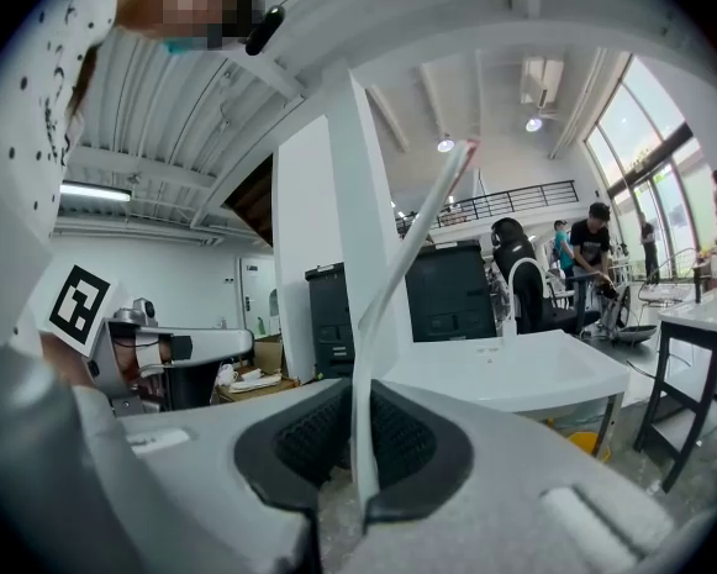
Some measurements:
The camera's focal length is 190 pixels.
In three-dimensional space, how far apart are the spot at x=485, y=215 and the spot at x=397, y=183? Report lengths in cm. Use a full sentence. -> The real-world distance between the spot at x=485, y=215 and the spot at x=397, y=183 is approximately 306 cm.
Does the spot at x=485, y=215 fall at a range of less than 700 cm from the camera? -> yes
Would you say the spot at x=397, y=183 or the spot at x=357, y=175 is farther from the camera? Use a full sentence. -> Between the spot at x=397, y=183 and the spot at x=357, y=175, the one lying at greater depth is the spot at x=397, y=183.
nearer the camera? the spot at x=394, y=148 or the spot at x=243, y=289
Use a full sentence. -> In the depth comparison of the spot at x=394, y=148 and the spot at x=243, y=289, the closer one is the spot at x=243, y=289.
Can you estimate how far the spot at x=394, y=148 is from the spot at x=357, y=175? Report lengths in cm. Use a full sentence. -> The spot at x=394, y=148 lies at a distance from the spot at x=357, y=175 of about 592 cm.
From where this photo was taken, how far away is the spot at x=447, y=314? Report lengths in cm. Use a full sentence. -> From the viewpoint of this photo, the spot at x=447, y=314 is 103 cm away.
What depth would a depth sensor at the camera report for the spot at x=221, y=283? Report lengths in cm. Use a full sentence. -> The camera depth at the spot at x=221, y=283 is 334 cm.
